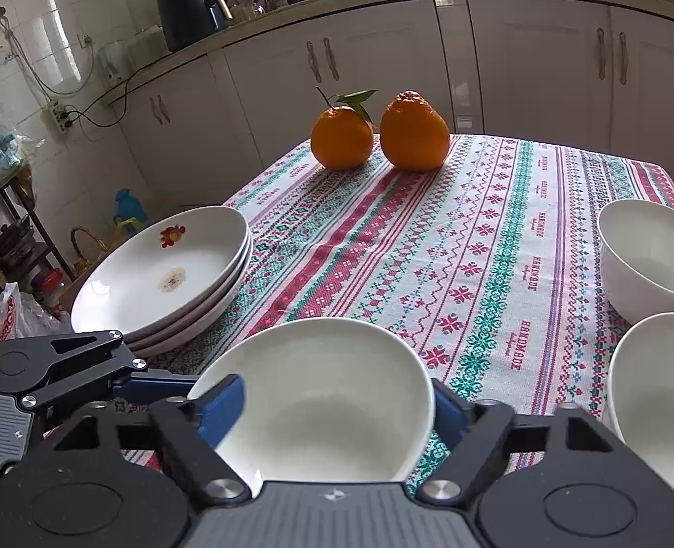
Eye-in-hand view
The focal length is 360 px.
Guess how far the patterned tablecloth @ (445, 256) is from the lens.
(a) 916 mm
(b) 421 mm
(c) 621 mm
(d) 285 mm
(d)
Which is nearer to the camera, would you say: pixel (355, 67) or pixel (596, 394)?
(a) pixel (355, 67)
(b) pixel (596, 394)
(b)
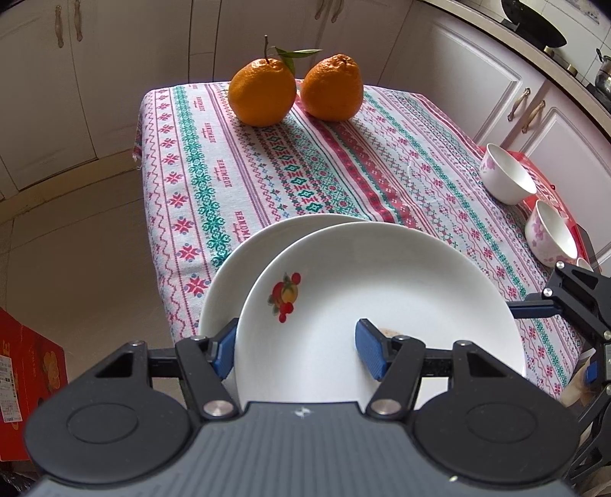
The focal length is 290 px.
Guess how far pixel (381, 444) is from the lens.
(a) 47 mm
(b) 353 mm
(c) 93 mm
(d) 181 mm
(a)
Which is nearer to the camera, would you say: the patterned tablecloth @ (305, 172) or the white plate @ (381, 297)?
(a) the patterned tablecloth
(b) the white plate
(b)
